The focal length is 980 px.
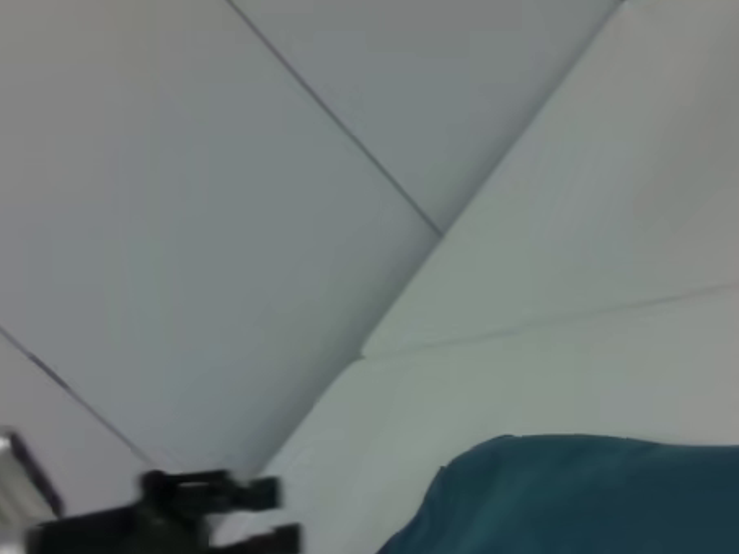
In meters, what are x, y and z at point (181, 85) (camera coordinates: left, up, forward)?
(0.187, 0.191, 0.990)

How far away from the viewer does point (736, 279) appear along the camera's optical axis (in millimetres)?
575

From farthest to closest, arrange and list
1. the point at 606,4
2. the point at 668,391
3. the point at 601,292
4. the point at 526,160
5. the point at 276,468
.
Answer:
the point at 606,4 > the point at 526,160 > the point at 276,468 > the point at 601,292 > the point at 668,391

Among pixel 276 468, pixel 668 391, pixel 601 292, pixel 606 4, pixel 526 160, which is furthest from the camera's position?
pixel 606 4

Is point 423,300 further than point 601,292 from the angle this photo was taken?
Yes

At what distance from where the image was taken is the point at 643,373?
22.37 inches

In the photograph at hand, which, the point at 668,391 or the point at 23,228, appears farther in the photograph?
the point at 23,228

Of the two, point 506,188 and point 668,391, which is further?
point 506,188

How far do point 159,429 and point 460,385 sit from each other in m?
0.351

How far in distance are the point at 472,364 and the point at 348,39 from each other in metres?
0.456

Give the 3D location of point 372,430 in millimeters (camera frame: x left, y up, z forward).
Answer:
(-3, -127, 805)

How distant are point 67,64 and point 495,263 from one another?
44.7 centimetres

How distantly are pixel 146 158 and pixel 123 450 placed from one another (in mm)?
286

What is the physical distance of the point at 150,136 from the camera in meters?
0.973

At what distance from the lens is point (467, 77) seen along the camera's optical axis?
1.126 metres

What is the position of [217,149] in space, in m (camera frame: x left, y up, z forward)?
(0.154, 0.130, 1.001)

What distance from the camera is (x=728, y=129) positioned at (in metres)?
0.739

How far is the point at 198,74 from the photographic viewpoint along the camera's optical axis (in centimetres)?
99.8

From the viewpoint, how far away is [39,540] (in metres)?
0.612

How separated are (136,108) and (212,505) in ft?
1.603

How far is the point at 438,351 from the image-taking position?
83.1cm

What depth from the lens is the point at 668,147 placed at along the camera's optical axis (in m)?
0.795

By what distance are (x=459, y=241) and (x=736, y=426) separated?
547mm
